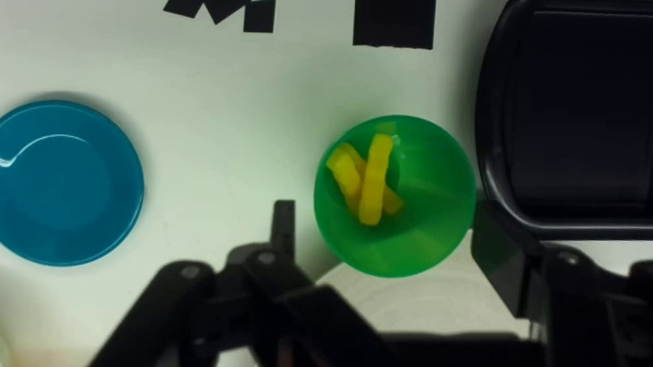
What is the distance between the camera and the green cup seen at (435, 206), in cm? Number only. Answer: 26.4
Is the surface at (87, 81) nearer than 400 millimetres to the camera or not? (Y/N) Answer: Y
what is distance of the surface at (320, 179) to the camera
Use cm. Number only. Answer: 23.5
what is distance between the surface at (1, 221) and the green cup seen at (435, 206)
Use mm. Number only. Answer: 250
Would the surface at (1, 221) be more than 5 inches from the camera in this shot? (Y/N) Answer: Y
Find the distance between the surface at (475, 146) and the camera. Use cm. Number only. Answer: 28.6
